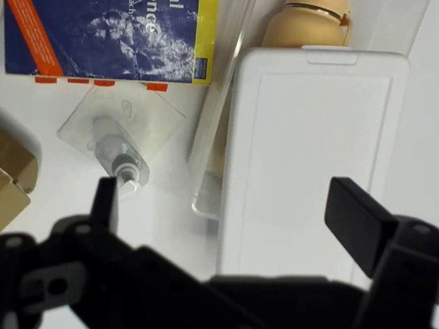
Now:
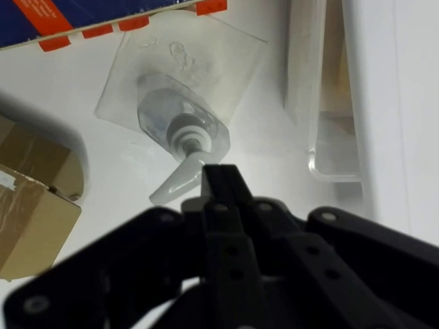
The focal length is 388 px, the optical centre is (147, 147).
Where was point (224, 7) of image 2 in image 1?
[164, 89]
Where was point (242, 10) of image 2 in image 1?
[175, 94]
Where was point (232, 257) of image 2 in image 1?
on the gripper
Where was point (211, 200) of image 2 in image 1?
on the gripper
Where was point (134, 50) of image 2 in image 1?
[97, 98]
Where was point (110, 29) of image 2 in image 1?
[87, 82]
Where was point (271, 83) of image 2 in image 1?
[182, 144]
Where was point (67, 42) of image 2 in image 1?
[54, 81]
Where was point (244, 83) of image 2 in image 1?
[165, 140]
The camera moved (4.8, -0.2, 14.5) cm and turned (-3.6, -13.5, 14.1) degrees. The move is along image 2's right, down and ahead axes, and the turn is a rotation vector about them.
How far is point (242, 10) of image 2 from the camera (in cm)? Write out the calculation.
Match in image 1: (175, 94)
Lens distortion: small
Corrected for the turn = (175, 94) rotated by (3.6, 13.5, -14.1) degrees = (252, 49)
Parallax in y = 49 - 10 = 39 px
Pixels from centre = 49 - 147 = -98 px
Depth = (focal length × move down - pixels from centre × move ahead) / parallax = (388 × (-0.2) - (-98) × 14.5) / 39 = (-77.6 - (-1421)) / 39 = 1343.4 / 39 = 34.4 cm
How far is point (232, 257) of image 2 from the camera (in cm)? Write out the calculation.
Match in image 1: it moves with the camera, so can't triangulate
Depth ≈ 9.4 cm
